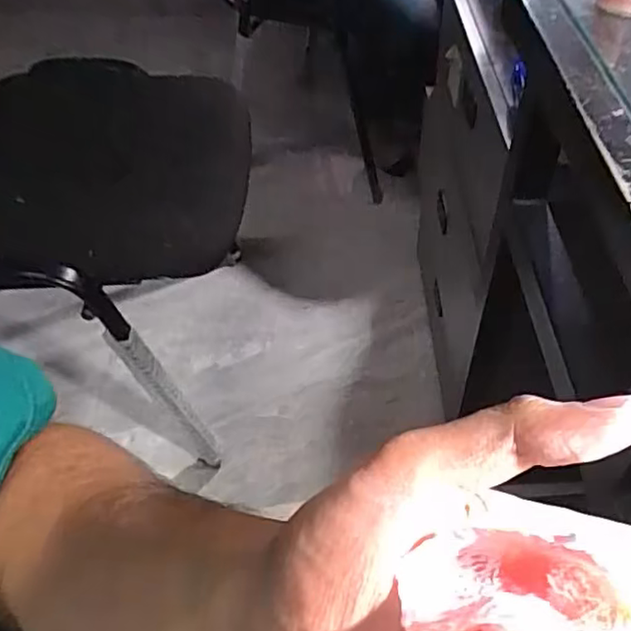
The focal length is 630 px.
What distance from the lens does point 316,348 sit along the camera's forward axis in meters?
1.317

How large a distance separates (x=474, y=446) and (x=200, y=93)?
1.088m

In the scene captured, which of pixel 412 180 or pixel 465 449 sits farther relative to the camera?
pixel 412 180

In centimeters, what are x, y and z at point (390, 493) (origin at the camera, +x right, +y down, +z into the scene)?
(2.1, 4.8, 16.6)

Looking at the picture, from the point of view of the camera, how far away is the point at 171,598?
21.9 cm

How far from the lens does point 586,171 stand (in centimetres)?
56.1

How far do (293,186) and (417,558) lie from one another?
1.802m

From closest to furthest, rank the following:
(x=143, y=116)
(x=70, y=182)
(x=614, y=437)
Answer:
(x=614, y=437), (x=70, y=182), (x=143, y=116)

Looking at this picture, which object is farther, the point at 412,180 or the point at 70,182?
the point at 412,180

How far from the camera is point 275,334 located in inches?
53.00

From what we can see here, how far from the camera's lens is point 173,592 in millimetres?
219

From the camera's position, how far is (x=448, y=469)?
0.543ft

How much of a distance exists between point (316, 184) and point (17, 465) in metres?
1.620

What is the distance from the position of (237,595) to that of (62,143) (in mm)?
925

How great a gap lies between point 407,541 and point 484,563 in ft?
0.073

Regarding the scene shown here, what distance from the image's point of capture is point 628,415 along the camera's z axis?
146mm

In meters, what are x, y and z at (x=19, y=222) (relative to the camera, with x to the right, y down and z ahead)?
(-0.389, -0.121, 0.931)

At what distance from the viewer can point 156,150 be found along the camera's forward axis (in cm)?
97.7

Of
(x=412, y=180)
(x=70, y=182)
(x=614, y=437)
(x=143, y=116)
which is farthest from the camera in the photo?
(x=412, y=180)

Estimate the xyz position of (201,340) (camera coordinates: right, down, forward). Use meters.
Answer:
(-0.222, 0.057, 1.354)

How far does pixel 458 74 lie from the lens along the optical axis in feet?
3.371

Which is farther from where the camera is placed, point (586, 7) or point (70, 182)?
point (70, 182)

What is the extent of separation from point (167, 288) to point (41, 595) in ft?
3.779
